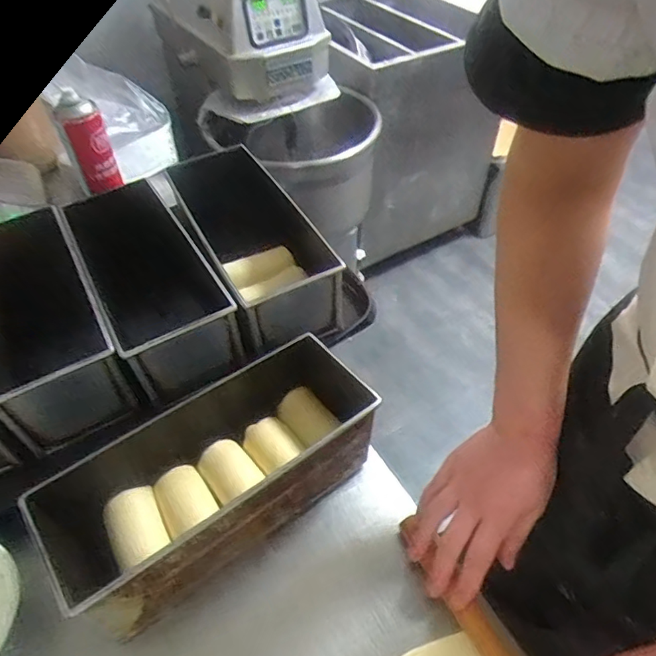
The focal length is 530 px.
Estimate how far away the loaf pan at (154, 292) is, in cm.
65.6
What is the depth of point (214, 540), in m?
0.50
